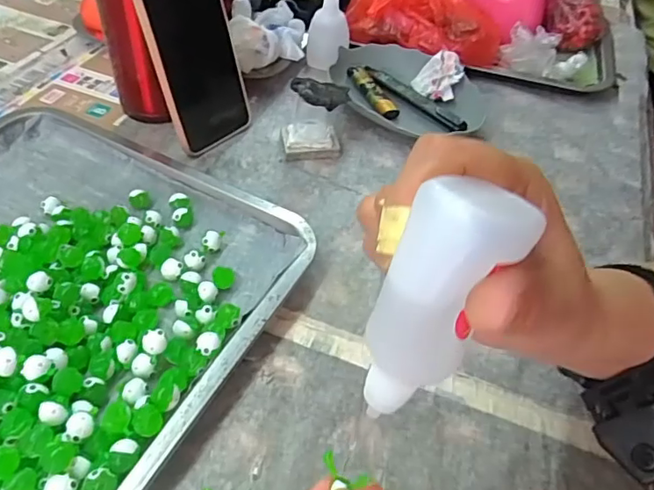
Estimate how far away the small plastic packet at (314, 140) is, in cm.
49.7
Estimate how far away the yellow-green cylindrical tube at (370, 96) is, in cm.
55.4
